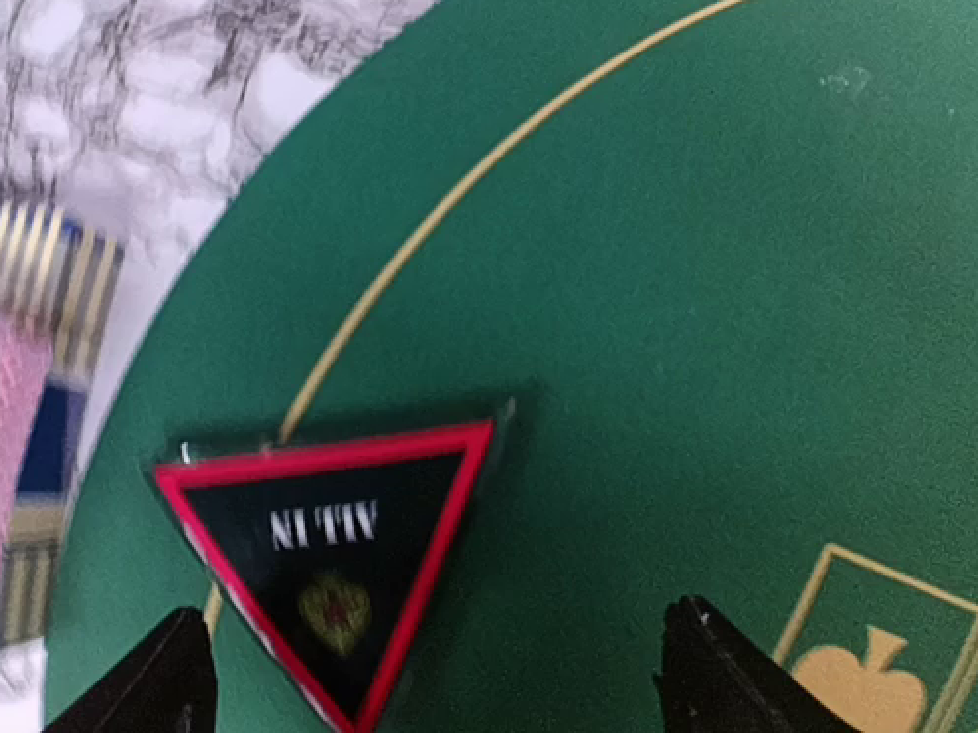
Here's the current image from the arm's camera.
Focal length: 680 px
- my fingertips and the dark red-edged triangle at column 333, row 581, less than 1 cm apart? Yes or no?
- No.
